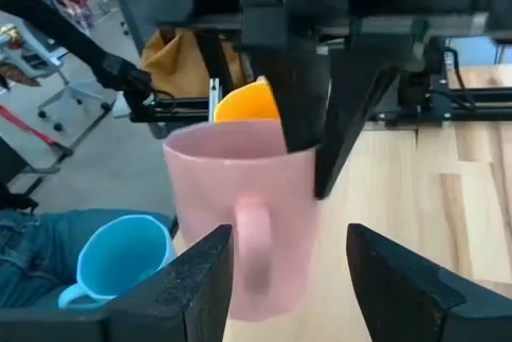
**Question:** Would the pink mug at x=241, y=182 need a longer hook than the blue mug at x=129, y=250 to pull it in to the camera?
(a) no (b) yes
**Answer:** a

**Question:** If you crop this photo from the top edge downward, is the pink mug at x=241, y=182 the last of the two to be cut away, compared with the blue mug at x=129, y=250?
(a) yes (b) no
**Answer:** b

**Question:** Cutting the photo along a vertical line between the pink mug at x=241, y=182 and the blue mug at x=129, y=250, which half, right or left, would the blue mug at x=129, y=250 end up in?
(a) right (b) left
**Answer:** b

**Question:** Which of the pink mug at x=241, y=182 or the blue mug at x=129, y=250 could a straight wire from the camera reach only using the longer length?
(a) the blue mug (b) the pink mug
**Answer:** a

**Question:** If a robot told to pick up whichever of the blue mug at x=129, y=250 or the pink mug at x=241, y=182 is on the right grabbed the wrong one, which did it grab?
(a) the blue mug (b) the pink mug
**Answer:** a

